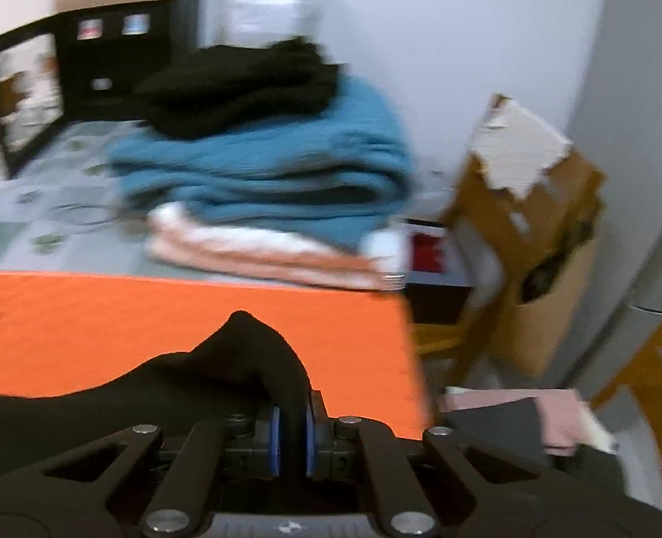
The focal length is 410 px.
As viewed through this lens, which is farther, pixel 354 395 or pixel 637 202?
pixel 637 202

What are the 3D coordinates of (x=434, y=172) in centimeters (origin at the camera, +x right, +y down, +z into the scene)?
(28.8, -26.7, 111.2)

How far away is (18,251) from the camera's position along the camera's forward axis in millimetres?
439

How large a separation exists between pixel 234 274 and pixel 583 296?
3.176 feet

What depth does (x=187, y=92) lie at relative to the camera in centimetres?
37.6

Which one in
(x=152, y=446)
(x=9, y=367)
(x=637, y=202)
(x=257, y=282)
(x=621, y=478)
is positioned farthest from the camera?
(x=637, y=202)

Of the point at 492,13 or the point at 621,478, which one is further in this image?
the point at 492,13

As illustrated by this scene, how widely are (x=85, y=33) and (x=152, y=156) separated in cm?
54.1

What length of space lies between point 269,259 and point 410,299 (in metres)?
0.52

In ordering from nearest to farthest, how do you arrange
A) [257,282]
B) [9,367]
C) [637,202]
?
[9,367], [257,282], [637,202]

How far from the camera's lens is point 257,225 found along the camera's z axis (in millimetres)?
419

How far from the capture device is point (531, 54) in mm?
945

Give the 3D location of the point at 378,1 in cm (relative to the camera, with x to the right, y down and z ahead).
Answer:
(13.0, -65.2, 86.4)

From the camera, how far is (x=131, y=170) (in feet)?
1.39

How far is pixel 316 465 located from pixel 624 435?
39.22 inches

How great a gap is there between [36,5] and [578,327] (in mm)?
1709

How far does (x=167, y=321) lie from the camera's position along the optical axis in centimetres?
39.4

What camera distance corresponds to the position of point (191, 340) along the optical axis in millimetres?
380

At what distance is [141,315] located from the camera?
15.49 inches

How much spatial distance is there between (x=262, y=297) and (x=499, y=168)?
768 mm

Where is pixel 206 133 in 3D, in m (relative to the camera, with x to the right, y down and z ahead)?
(-0.126, -0.142, 0.402)

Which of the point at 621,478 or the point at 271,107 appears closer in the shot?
the point at 271,107

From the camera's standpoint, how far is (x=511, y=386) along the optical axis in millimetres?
834
